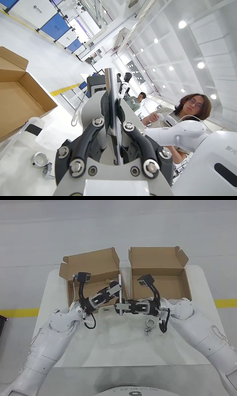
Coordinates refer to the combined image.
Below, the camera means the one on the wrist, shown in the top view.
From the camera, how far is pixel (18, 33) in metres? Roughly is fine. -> Pixel (18, 33) appears at a camera distance of 2.1 m.
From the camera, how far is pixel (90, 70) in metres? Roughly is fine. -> Pixel (90, 70) appears at a camera distance of 5.8 m.
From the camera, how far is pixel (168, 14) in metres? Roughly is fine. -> Pixel (168, 14) appears at a camera distance of 3.3 m.
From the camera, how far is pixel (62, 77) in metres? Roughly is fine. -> Pixel (62, 77) appears at a camera distance of 2.8 m.
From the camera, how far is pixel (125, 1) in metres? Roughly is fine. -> Pixel (125, 1) appears at a camera distance of 4.0 m.
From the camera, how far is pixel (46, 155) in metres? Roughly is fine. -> Pixel (46, 155) appears at a camera distance of 0.3 m.
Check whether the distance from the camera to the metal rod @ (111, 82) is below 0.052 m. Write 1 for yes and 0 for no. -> 0
